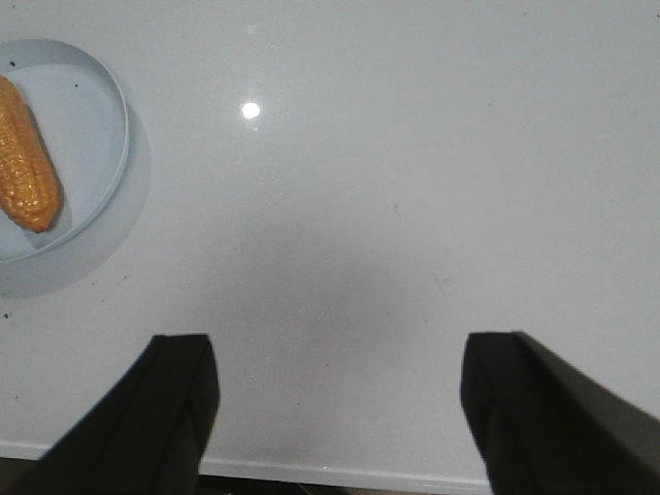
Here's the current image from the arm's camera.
Prompt: what is distance of pixel (x=572, y=150) to the camera
Response: Somewhere near 14.6 inches.

Prompt: Say how far pixel (x=199, y=149) is from pixel (x=358, y=350).
Response: approx 7.6 inches

Prompt: camera to pixel (x=199, y=149) distance pls
Response: Roughly 15.5 inches from the viewpoint.

Prompt: Need depth of pixel (x=525, y=405) from the camera.
Response: 3.4 inches from the camera.

Prompt: What's the difference between how far pixel (x=358, y=350) is and how far pixel (x=48, y=457) is from the camera?
Response: Pixel (x=358, y=350) is farther by 10.5 inches.

Prompt: Along the viewing direction, how far away is pixel (x=390, y=408)?
Response: 13.0 inches.

Prompt: How far does pixel (x=400, y=278) lie from the point of view of this shot?
Response: Estimated at 13.9 inches.

